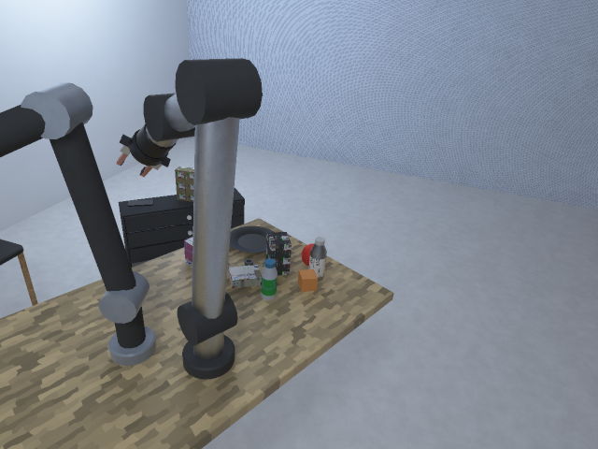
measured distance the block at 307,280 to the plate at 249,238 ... 0.34 m
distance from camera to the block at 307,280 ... 1.21 m
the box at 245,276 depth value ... 1.23 m
